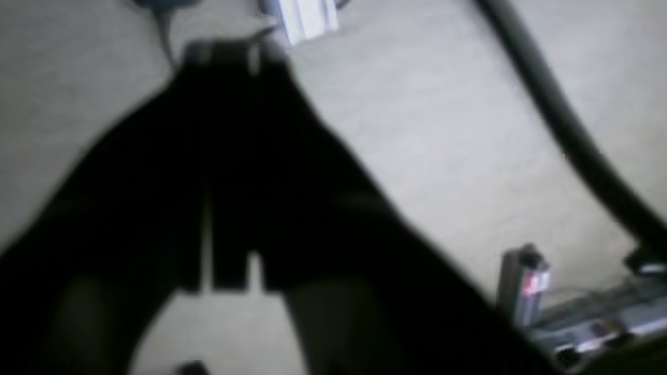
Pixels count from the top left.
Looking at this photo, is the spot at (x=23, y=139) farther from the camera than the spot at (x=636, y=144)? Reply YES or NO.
NO.
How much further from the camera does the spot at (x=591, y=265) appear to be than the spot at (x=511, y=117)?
44.6 centimeters.
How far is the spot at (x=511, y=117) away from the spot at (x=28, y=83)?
72.3 centimeters.
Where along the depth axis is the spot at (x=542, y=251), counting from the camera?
131.6 centimeters.
